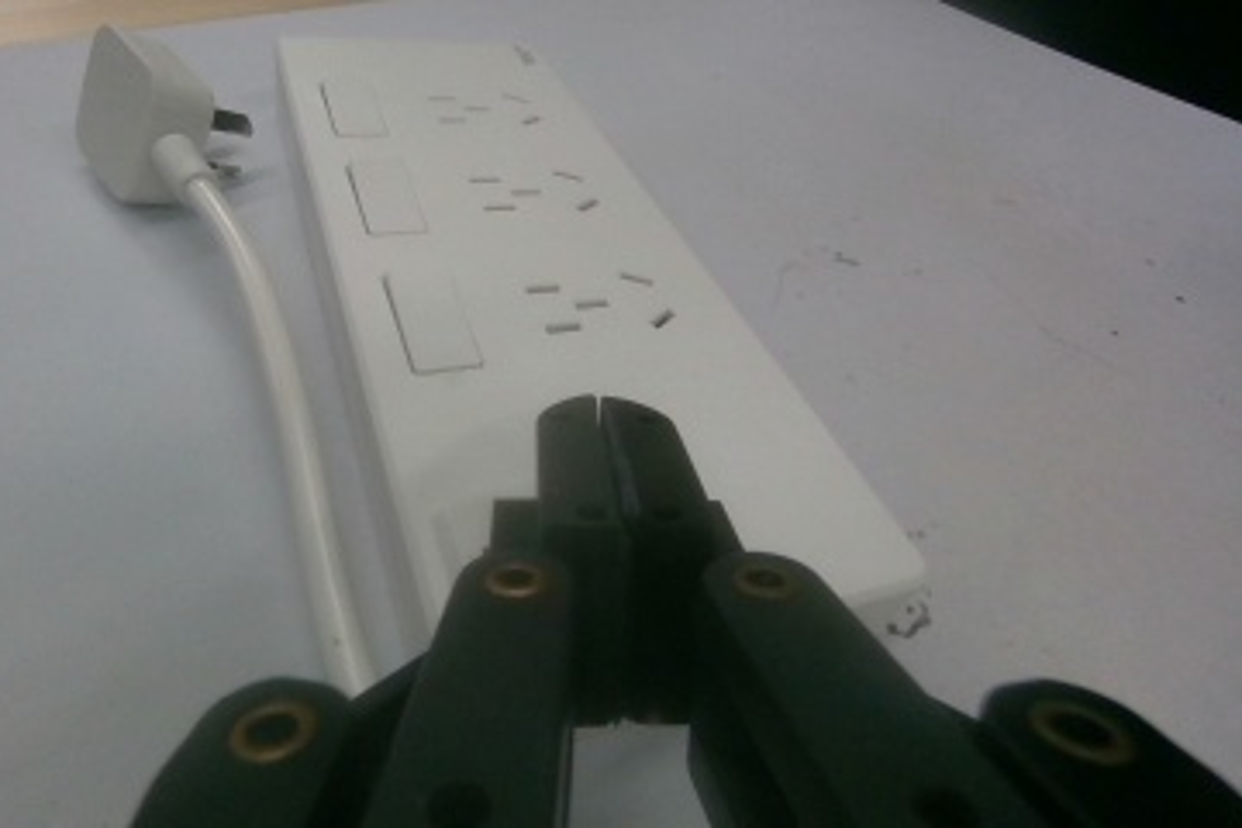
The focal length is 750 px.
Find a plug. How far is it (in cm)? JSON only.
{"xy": [146, 101], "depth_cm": 18.1}
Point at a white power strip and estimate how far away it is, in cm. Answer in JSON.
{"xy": [526, 291], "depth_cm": 16.2}
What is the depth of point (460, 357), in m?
0.144
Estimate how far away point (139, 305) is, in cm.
17.5
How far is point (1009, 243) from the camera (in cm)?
26.3
